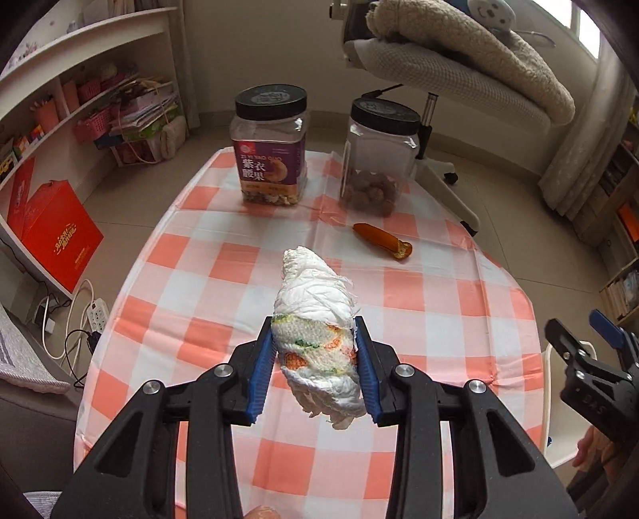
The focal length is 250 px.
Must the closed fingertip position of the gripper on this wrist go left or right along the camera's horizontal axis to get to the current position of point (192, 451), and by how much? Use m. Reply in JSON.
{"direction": "left", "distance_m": 0.029}

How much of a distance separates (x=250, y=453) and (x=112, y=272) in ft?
2.393

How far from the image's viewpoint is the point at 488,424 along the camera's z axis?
0.045 meters

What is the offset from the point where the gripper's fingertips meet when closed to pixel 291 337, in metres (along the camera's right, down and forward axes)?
(-0.009, -0.004, -0.032)

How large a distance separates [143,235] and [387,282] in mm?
777

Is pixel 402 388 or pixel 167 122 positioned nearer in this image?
pixel 402 388

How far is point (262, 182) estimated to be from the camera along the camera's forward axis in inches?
13.26

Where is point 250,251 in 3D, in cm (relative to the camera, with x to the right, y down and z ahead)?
(-8.5, -1.7, 31.9)

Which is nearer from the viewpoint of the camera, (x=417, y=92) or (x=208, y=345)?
(x=208, y=345)

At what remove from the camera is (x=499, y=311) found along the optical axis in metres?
0.278

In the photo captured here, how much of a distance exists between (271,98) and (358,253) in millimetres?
231

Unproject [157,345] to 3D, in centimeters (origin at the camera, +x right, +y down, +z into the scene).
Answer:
(-18.5, 9.5, 23.8)

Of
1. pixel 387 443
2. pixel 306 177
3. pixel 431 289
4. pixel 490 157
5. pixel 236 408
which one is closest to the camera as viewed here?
pixel 236 408

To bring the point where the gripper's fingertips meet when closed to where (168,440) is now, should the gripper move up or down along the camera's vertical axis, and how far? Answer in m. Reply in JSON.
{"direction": "down", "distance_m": 0.020}

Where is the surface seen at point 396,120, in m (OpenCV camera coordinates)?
(0.099, -0.173, 0.248)

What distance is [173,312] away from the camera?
0.264 m

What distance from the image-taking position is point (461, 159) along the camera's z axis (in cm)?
104.3

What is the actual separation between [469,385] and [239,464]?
23.0 cm

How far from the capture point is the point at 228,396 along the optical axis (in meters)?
0.068

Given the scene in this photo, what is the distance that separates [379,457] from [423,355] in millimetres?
125

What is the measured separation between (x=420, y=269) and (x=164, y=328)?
0.339 meters

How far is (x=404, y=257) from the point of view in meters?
0.320

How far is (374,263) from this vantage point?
316 mm

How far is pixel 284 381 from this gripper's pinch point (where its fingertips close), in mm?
134

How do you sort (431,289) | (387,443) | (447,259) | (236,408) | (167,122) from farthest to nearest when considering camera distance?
(167,122) → (447,259) → (431,289) → (387,443) → (236,408)

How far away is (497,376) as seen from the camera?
226 mm

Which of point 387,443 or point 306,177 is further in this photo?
point 306,177
